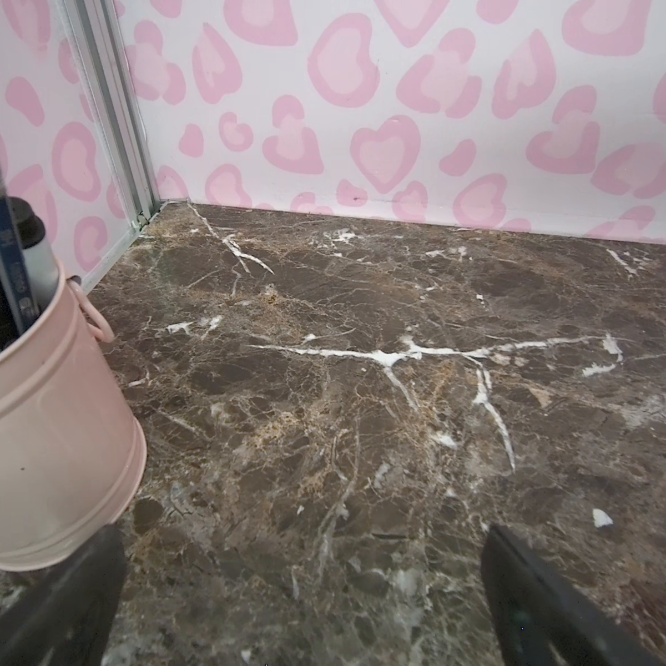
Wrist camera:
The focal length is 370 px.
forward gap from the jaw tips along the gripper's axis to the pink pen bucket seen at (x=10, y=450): 1.6 inches
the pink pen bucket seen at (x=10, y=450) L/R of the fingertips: left
